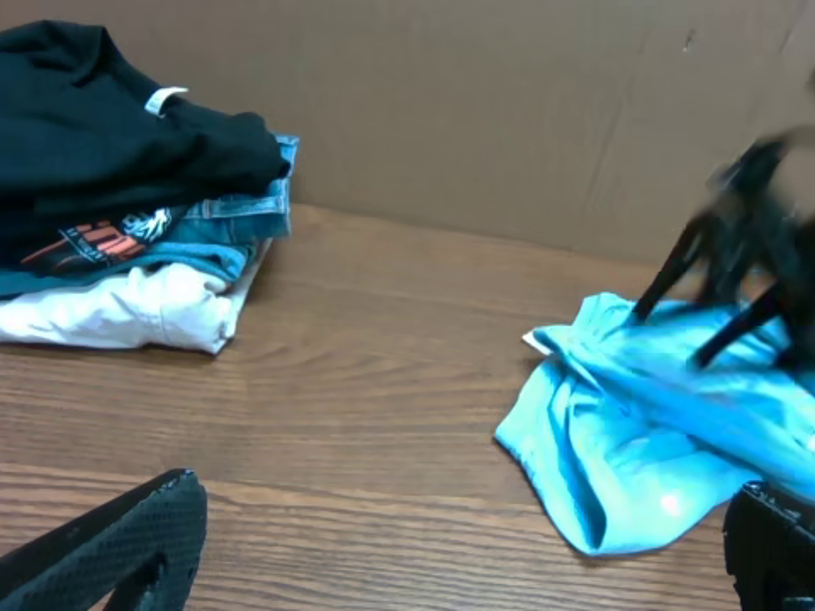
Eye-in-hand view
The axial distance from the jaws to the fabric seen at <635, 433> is 9 inches.
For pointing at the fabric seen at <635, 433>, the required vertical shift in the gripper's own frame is down.
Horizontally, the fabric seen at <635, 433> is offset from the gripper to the right.
